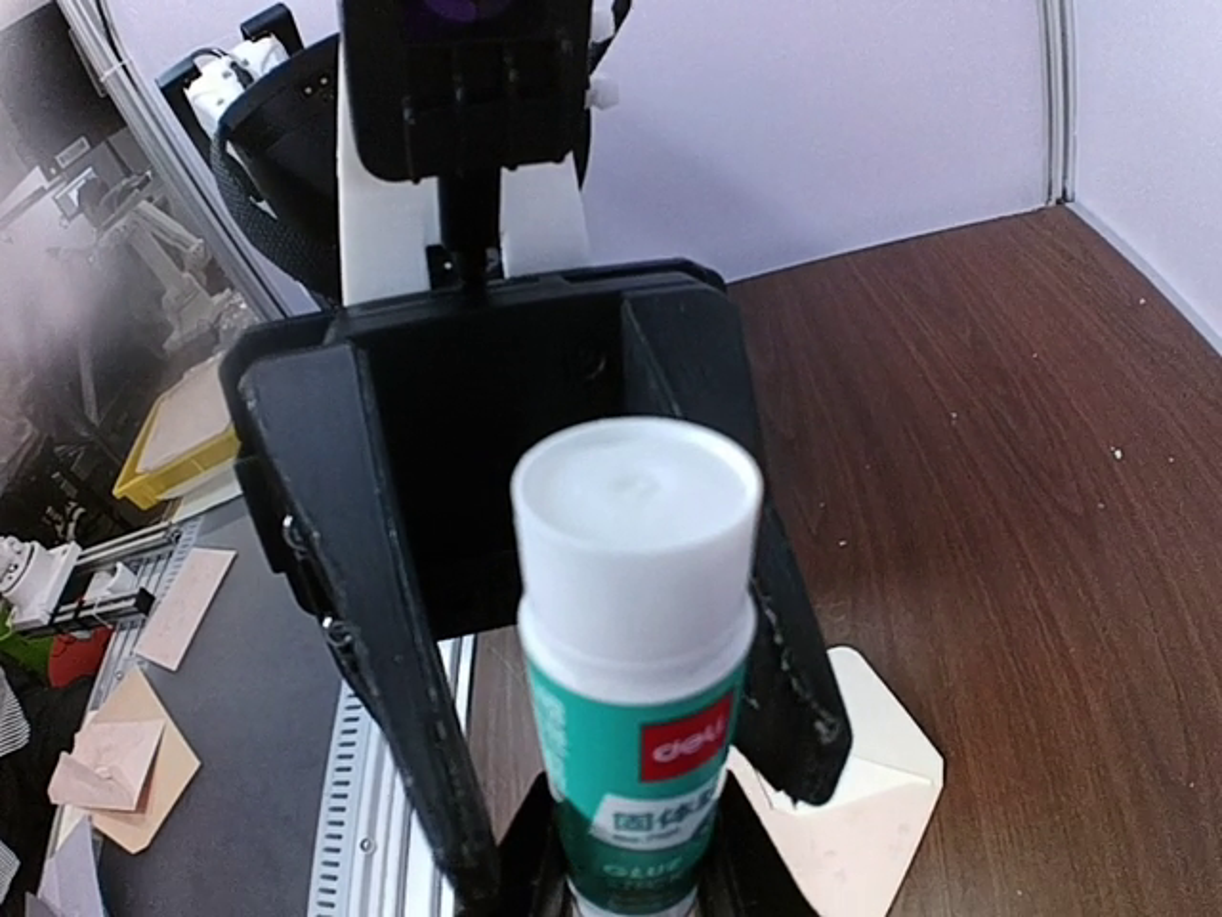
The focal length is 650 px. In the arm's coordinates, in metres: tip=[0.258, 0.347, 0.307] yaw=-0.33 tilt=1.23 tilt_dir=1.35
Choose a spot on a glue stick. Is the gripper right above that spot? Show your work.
Glue stick: at (634, 507)
Spot straight below the gripper: (785, 916)
Gap right in the picture ≈ 0.019 m, after correcting for the viewing angle (in raw pixels, the point is left of the landing spot)
Gap up in the picture ≈ 0.006 m
Picture right, in the arm's axes = (cos(yaw), sin(yaw)) = (cos(-0.33), sin(-0.33)) = (0.946, -0.324)
Picture up, in the arm's axes = (-sin(yaw), cos(yaw)) = (0.324, 0.946)
Move = gap right * picture right + gap up * picture up = 0.019 * (0.946, -0.324) + 0.006 * (0.324, 0.946) = (0.020, 0.000) m
Goal = tip + move = (0.258, 0.347) + (0.020, 0.000) = (0.278, 0.347) m
Distance to move = sqrt(0.020^2 + 0.000^2) = 0.02000 m
Lined up (within 0.02 m)? 0.02000 >= 0.02, so no
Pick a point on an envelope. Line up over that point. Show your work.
Envelope: at (846, 849)
Spot straight below the gripper: (785, 916)
Gap right in the picture ≈ 0.038 m
Gap up in the picture ≈ 0.034 m
Picture right, in the arm's axes = (cos(yaw), sin(yaw)) = (cos(-0.33), sin(-0.33)) = (0.946, -0.324)
Picture up, in the arm's axes = (-sin(yaw), cos(yaw)) = (0.324, 0.946)
Move = gap right * picture right + gap up * picture up = 0.038 * (0.946, -0.324) + 0.034 * (0.324, 0.946) = (0.047, 0.020) m
Goal = tip + move = (0.258, 0.347) + (0.047, 0.020) = (0.305, 0.367) m
Distance to move = sqrt(0.047^2 + 0.020^2) = 0.051 m
Lined up already (within 0.02 m)? 0.051 >= 0.02, so no
